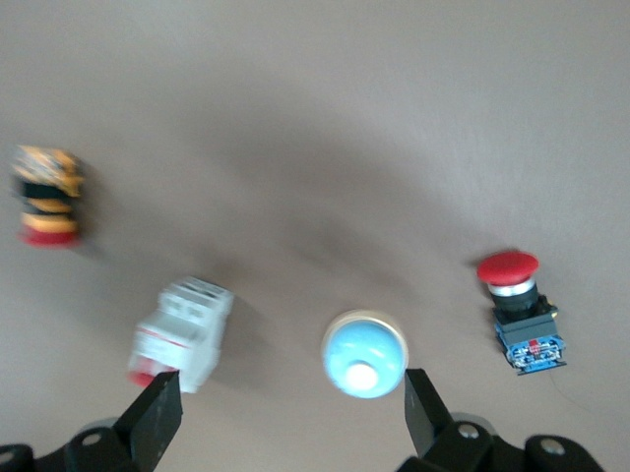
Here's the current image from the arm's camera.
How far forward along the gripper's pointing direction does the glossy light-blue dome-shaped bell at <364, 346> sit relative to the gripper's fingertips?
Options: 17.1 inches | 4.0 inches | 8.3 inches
4.0 inches
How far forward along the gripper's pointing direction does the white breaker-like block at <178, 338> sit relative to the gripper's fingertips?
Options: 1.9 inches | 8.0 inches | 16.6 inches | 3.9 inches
3.9 inches
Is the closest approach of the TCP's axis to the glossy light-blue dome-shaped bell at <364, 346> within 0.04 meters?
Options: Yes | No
No
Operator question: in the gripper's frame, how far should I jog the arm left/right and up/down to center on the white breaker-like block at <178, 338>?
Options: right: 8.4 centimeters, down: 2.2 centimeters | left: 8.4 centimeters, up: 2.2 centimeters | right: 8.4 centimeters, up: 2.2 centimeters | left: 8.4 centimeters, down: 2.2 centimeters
left: 8.4 centimeters, down: 2.2 centimeters
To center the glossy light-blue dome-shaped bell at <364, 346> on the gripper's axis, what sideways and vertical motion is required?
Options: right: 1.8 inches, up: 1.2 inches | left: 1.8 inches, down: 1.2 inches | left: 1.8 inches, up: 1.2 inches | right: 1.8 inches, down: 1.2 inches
right: 1.8 inches, down: 1.2 inches
